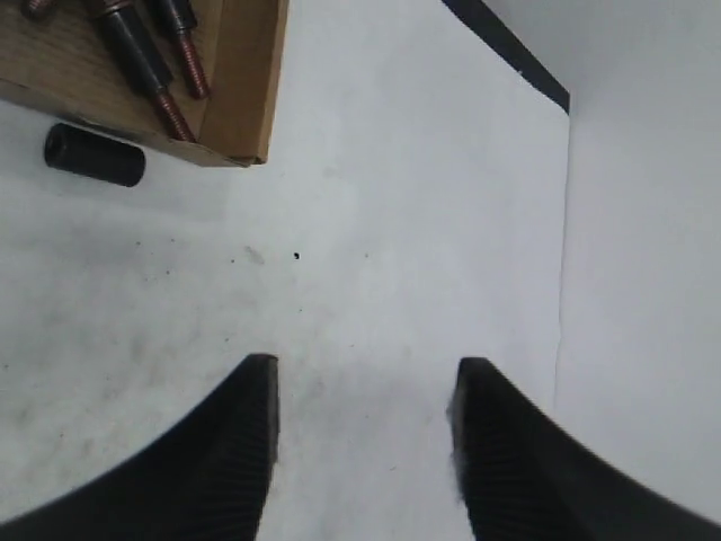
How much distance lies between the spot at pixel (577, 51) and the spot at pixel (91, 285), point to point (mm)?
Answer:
Around 685 mm.
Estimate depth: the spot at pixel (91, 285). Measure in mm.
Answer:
That's 238 mm.
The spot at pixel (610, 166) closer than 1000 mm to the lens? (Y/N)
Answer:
Y.
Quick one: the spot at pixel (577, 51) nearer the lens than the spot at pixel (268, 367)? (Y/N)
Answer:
N.
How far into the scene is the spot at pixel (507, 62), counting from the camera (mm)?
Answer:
It's 569 mm away.
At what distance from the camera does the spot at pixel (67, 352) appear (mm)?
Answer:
Approximately 230 mm.
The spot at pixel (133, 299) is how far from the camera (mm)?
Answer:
About 252 mm.
